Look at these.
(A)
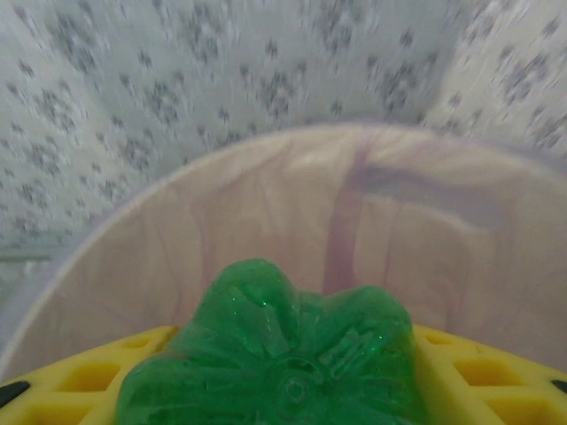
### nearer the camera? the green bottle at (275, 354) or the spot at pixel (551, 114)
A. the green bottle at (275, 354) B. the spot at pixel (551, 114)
A. the green bottle at (275, 354)

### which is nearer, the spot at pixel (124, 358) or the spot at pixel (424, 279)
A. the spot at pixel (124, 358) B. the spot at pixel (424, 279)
A. the spot at pixel (124, 358)

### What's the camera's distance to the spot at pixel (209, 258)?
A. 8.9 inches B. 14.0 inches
A. 8.9 inches

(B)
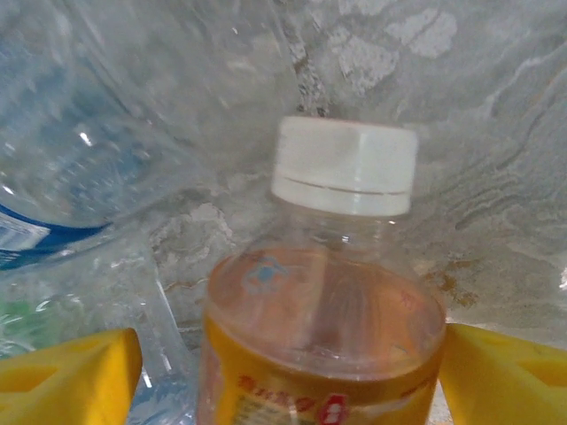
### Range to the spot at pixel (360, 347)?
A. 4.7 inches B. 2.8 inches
B. 2.8 inches

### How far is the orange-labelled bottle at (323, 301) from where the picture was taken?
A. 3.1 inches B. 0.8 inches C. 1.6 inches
A. 3.1 inches

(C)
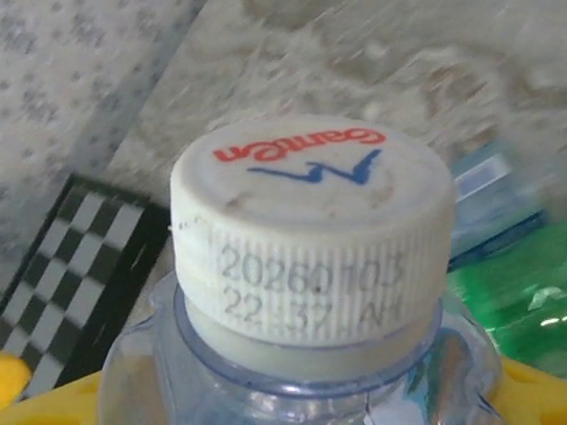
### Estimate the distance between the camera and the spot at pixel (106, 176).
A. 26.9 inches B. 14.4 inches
A. 26.9 inches

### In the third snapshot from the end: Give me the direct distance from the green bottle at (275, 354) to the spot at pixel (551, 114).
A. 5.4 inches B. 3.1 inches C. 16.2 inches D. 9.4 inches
C. 16.2 inches

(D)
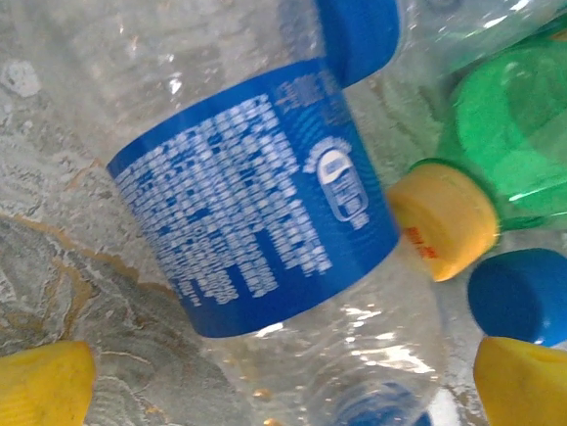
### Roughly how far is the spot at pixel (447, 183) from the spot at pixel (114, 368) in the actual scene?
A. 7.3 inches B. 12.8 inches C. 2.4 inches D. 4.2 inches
D. 4.2 inches

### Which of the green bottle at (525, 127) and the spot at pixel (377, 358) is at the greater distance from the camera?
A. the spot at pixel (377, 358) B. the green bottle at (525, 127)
B. the green bottle at (525, 127)

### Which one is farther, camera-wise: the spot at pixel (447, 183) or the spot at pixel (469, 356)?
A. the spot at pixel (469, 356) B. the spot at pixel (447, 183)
A. the spot at pixel (469, 356)

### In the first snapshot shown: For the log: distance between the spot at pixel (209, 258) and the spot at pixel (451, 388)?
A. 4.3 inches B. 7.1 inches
B. 7.1 inches

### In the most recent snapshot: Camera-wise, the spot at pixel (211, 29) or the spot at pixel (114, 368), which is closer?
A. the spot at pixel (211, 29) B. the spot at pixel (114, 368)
A. the spot at pixel (211, 29)

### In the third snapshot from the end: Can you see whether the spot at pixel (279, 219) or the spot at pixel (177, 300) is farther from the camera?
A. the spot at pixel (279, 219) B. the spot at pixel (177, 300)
B. the spot at pixel (177, 300)

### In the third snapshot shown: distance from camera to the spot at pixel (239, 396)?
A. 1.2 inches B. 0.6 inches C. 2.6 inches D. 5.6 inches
C. 2.6 inches

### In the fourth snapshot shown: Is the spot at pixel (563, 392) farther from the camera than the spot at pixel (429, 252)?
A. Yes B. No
B. No

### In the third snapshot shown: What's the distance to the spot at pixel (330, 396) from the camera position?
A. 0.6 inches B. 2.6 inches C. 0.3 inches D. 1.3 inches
B. 2.6 inches

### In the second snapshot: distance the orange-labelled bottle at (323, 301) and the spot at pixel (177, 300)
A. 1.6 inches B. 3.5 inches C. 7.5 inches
B. 3.5 inches

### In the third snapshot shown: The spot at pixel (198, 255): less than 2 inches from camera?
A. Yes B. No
B. No

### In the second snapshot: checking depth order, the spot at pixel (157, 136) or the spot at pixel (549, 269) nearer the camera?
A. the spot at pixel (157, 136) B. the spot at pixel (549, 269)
B. the spot at pixel (549, 269)

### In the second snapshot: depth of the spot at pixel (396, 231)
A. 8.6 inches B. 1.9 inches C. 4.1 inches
C. 4.1 inches

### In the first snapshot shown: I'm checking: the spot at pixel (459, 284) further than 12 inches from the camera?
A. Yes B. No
B. No

